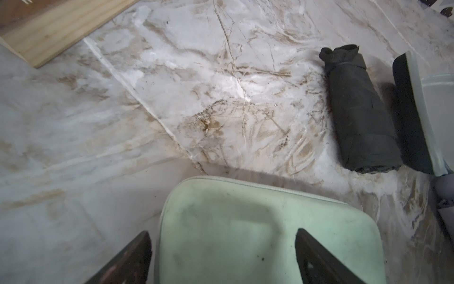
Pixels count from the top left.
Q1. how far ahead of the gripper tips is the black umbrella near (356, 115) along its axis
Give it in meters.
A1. That'd be 0.114 m.

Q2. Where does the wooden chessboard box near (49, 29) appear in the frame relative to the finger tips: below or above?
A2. In the frame, the wooden chessboard box near (49, 29) is above the finger tips.

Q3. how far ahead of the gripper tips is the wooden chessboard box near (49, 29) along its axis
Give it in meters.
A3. That'd be 0.083 m.

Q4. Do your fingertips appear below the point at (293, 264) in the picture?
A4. No.

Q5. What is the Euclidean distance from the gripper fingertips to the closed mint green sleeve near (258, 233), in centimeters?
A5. It measures 2.1 cm.

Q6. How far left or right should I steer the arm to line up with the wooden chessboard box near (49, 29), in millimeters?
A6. Looks like 132 mm to the left.

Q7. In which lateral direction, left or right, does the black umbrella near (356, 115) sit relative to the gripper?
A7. Should be right.

